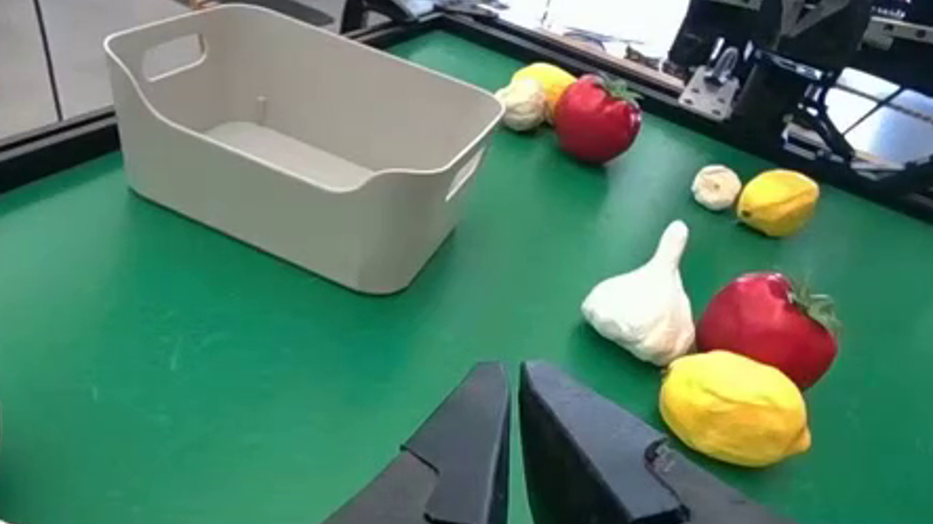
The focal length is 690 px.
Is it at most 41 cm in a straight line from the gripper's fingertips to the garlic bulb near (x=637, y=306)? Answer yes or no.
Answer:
Yes.
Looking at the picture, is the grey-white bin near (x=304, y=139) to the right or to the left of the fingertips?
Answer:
Left.
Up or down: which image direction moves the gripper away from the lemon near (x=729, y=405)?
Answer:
Up.
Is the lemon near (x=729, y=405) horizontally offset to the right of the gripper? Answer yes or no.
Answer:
Yes.
